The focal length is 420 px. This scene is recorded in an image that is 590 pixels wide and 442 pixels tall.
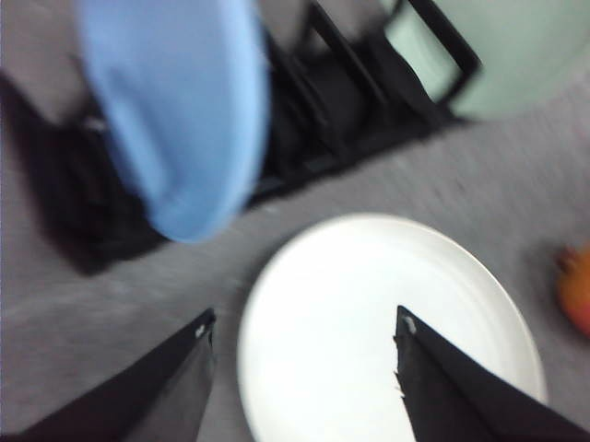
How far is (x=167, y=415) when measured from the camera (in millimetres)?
85

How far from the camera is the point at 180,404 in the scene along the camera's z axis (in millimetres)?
92

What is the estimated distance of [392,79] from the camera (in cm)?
37.8

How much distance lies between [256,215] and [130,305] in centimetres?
11.0

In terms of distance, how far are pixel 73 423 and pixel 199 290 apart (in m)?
0.232

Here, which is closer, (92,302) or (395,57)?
(92,302)

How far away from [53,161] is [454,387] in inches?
11.49

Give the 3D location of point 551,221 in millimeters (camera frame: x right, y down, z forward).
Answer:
(218, 1, 375)

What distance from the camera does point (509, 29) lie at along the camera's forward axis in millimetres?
339

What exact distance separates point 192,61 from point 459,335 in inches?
10.29

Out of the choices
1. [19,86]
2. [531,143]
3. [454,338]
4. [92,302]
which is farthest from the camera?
[531,143]

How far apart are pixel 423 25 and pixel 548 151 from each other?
0.171 meters

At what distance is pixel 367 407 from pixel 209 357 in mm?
206

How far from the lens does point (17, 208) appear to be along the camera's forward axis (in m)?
0.299

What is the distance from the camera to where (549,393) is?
31.6 cm

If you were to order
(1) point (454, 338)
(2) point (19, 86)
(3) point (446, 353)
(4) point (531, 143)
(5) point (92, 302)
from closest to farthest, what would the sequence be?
(3) point (446, 353), (5) point (92, 302), (1) point (454, 338), (2) point (19, 86), (4) point (531, 143)

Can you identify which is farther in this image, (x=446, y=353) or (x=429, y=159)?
(x=429, y=159)

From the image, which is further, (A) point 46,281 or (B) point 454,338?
(B) point 454,338

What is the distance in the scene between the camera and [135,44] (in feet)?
0.873

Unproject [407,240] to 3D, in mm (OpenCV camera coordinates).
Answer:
(79, 16, 327)

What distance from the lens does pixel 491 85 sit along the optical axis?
0.349m

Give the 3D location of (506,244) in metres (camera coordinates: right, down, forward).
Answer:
(0.170, 0.021, 0.359)

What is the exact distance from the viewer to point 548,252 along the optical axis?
1.187 ft
